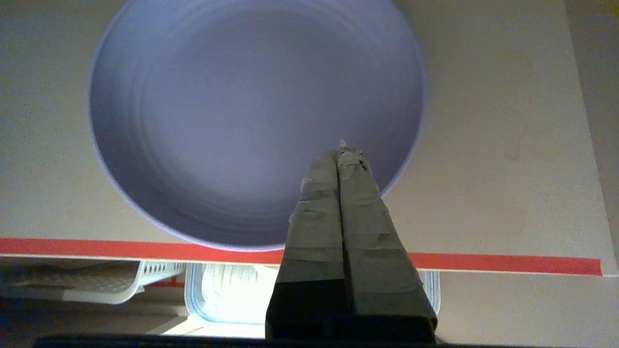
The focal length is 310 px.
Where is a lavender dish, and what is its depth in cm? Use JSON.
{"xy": [251, 120], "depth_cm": 20.9}
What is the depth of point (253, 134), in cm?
20.7
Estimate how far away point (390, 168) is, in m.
0.18
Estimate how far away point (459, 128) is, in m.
0.21
